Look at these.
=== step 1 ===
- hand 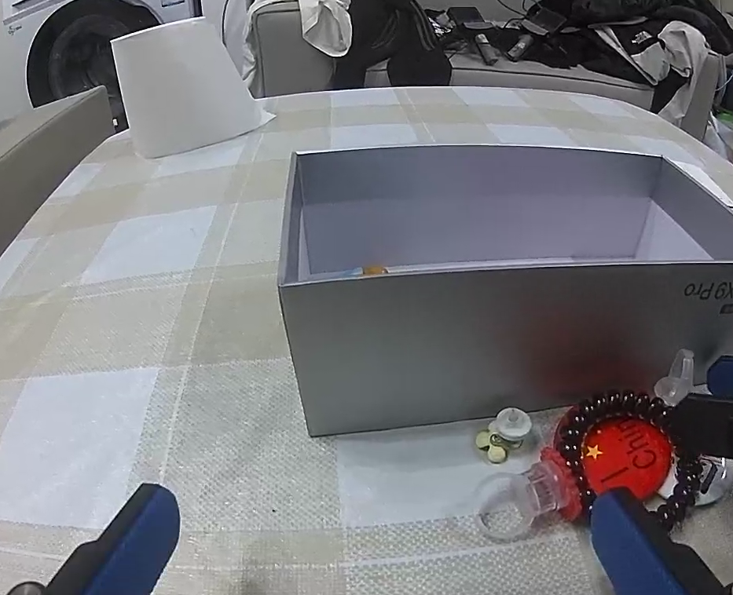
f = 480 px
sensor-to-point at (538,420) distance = 161 mm
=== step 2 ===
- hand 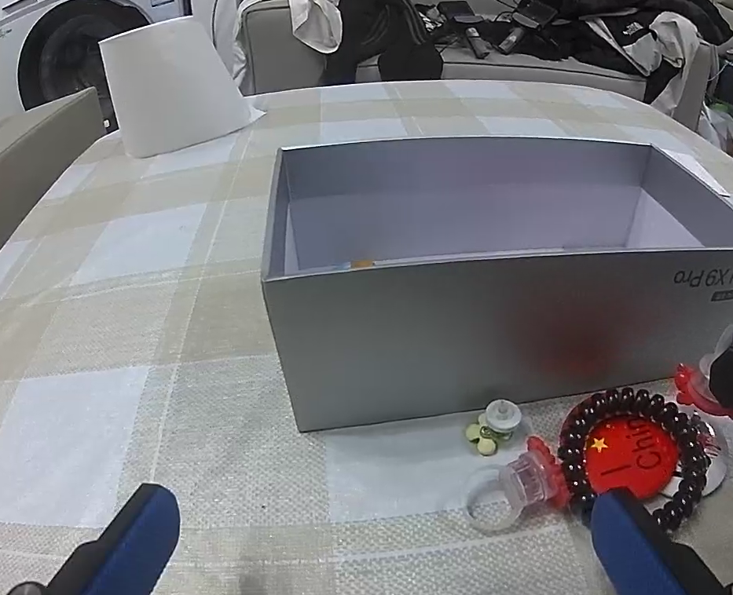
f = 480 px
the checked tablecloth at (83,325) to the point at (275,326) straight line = 143 mm
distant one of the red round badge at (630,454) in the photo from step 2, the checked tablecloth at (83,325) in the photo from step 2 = The checked tablecloth
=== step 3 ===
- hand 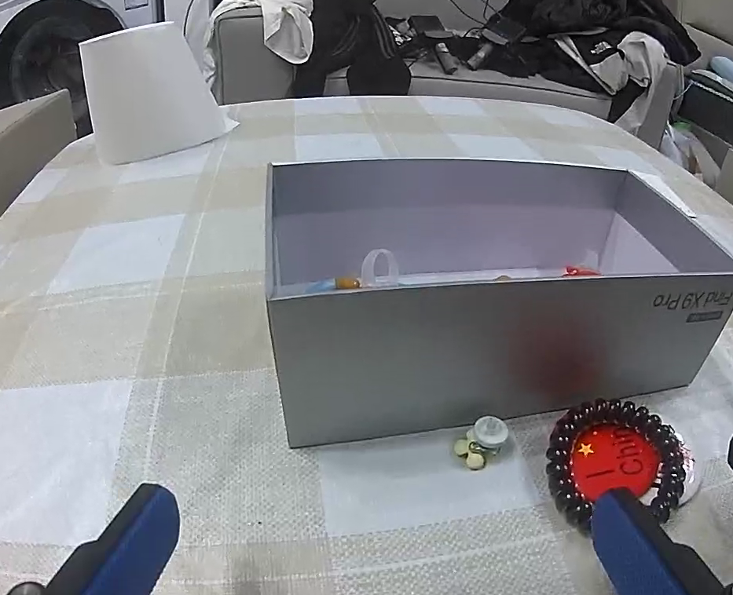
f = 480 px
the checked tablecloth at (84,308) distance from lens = 218 mm
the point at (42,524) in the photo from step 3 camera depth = 124 mm
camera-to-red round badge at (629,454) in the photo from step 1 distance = 135 mm
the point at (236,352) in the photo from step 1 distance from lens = 194 mm
